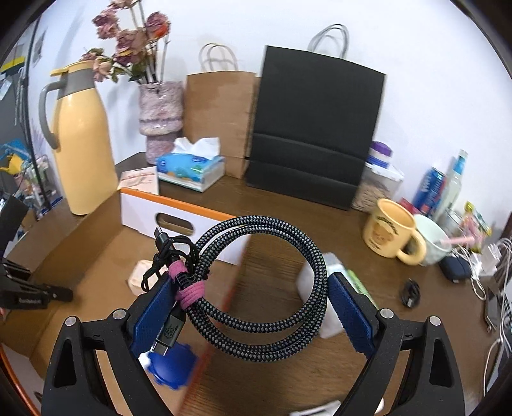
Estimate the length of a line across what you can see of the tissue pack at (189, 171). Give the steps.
Actual size ~ 7.1 cm
Endpoints: (188, 188), (191, 154)
Size in pixels = sqrt((191 - 188)**2 + (188 - 154)**2) = 34 px
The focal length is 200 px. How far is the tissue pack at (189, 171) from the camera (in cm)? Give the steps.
Depth = focal length * actual size / size in pixels = 200 * 7.1 / 34 = 41.8 cm
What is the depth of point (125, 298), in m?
0.191
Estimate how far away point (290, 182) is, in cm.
41.7
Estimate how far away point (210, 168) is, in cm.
40.3
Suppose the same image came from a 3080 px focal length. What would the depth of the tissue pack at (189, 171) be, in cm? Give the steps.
Depth = focal length * actual size / size in pixels = 3080 * 7.1 / 34 = 643.2 cm
